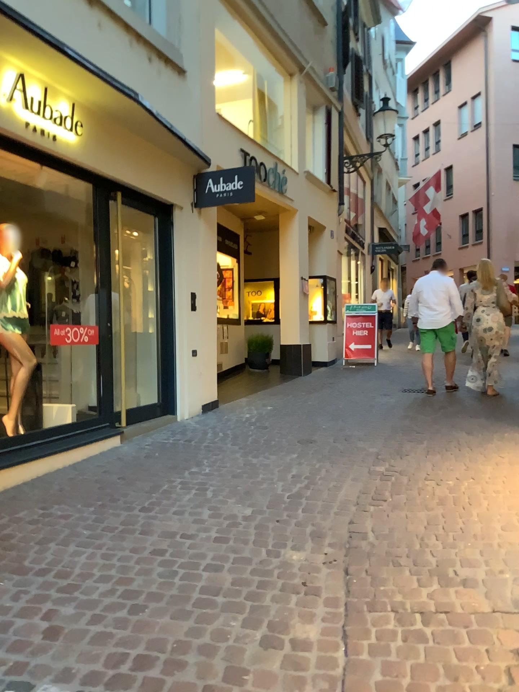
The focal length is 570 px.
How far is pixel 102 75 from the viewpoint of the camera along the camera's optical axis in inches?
164

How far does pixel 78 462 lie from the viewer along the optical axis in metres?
4.45

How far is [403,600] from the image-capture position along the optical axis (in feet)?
7.99

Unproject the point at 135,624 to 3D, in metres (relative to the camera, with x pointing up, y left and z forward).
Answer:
(-1.14, 0.49, 2.29)

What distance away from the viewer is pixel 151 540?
9.99ft

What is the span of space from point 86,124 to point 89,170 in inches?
13.8

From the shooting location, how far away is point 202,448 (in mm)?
4918

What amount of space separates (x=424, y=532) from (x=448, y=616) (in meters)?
0.81

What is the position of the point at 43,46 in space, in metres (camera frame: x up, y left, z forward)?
(1.89, 1.39, 3.70)

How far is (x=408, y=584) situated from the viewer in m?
2.56

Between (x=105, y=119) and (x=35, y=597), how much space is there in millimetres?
3756

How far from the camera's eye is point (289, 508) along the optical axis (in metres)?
3.52

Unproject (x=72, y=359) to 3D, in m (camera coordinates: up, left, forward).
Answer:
(-0.18, 1.58, 4.89)

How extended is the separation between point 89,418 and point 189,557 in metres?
2.43

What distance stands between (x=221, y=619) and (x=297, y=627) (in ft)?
1.01

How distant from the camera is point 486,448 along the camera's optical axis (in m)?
4.52

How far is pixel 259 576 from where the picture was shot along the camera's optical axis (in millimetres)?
2676

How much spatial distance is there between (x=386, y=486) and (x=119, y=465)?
2017mm
